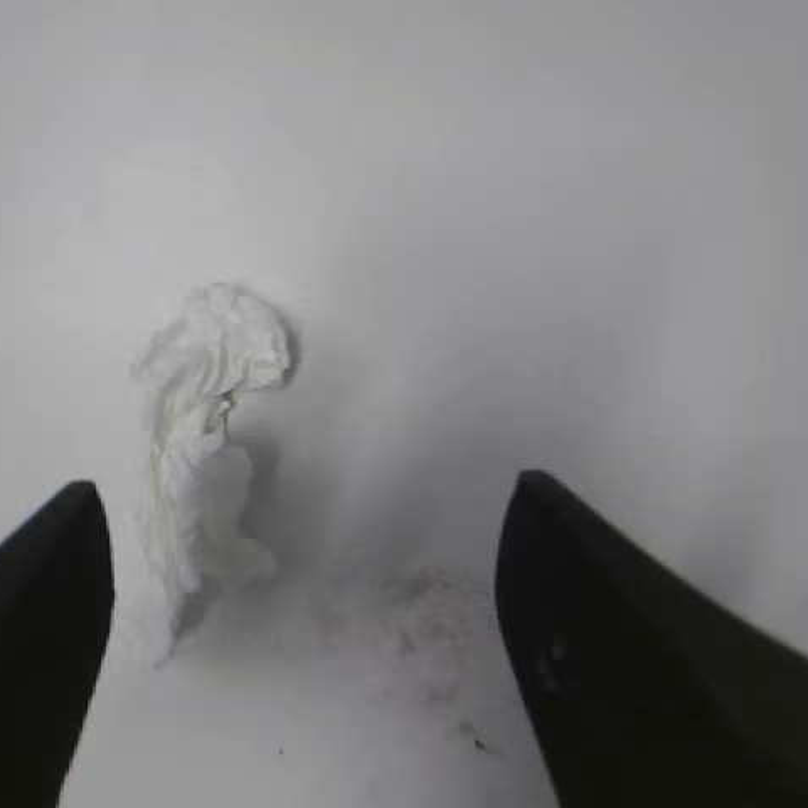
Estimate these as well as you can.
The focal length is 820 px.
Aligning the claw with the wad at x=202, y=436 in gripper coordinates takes 2.4 centimeters to the left and 2.2 centimeters down.
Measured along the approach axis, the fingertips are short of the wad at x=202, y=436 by 7.4 centimeters.
